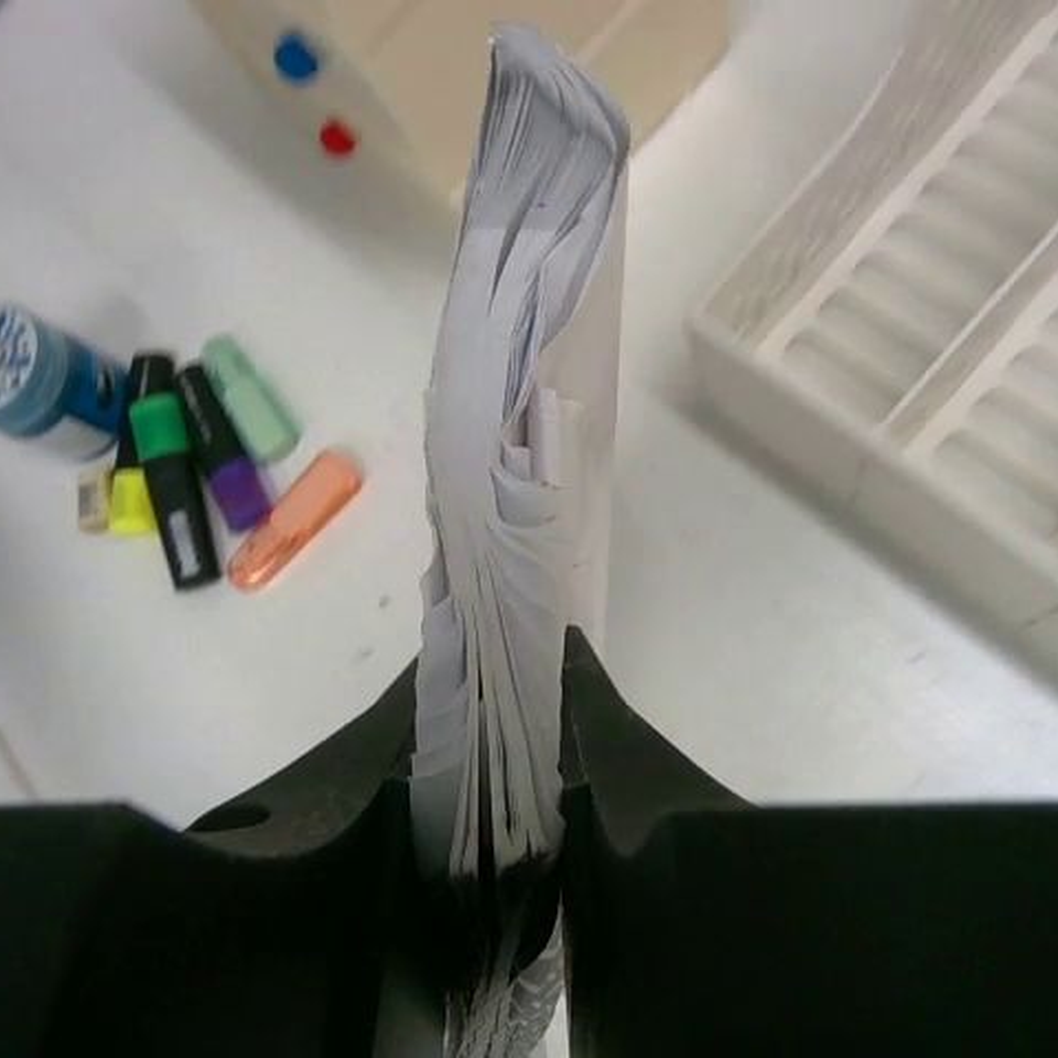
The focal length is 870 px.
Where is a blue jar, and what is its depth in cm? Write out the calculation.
Position in the image: (16, 375)
Edges: (15, 436), (57, 329)
Size in pixels = √((57 - 15)² + (436 - 329)²) = 115 px
Physical size ≈ 5.9 cm
Depth = focal length · physical size / size in pixels = 870 · 5.9 / 115 = 44.6 cm
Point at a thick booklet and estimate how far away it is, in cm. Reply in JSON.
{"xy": [521, 578], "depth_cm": 10.8}
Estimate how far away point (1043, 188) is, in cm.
37.8
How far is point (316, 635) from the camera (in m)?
0.430
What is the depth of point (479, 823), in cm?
9.2
